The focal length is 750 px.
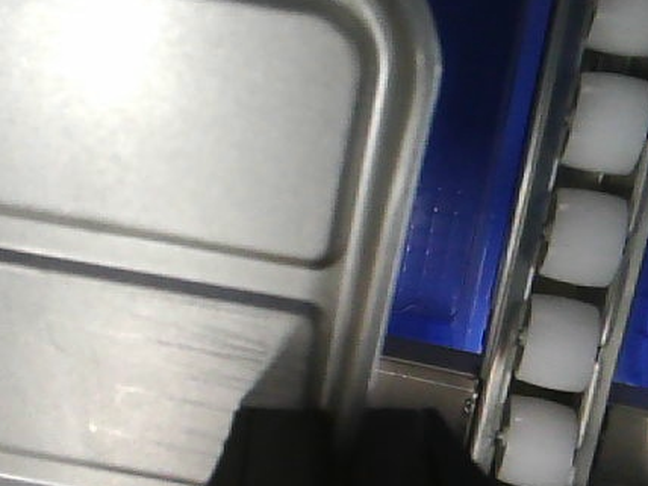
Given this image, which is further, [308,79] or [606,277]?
[606,277]

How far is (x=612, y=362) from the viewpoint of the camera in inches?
9.76

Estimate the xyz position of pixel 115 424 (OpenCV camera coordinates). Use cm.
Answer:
(-3.5, 3.1, 12.7)

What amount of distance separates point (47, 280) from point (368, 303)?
0.167 feet

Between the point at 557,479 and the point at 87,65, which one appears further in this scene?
the point at 557,479

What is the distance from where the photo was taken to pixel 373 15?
0.101 meters

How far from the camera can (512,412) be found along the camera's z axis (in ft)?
0.842

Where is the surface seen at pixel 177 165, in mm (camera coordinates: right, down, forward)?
(-22, -11, 111)

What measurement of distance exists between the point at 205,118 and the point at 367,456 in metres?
0.053

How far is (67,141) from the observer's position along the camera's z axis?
0.111 meters

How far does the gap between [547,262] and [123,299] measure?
0.164 meters

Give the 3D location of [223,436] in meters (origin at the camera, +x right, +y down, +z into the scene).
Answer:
(-0.017, 0.033, 0.126)

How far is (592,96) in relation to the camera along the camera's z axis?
23.3cm

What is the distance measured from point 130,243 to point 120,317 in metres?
0.013

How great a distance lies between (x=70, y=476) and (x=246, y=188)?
0.204 ft

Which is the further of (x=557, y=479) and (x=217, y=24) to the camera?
(x=557, y=479)

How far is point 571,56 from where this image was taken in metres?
0.239

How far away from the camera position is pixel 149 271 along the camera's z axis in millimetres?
116

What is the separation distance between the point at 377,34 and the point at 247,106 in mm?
21

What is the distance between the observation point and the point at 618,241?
0.240 m

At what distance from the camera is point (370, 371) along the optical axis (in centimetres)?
11.1
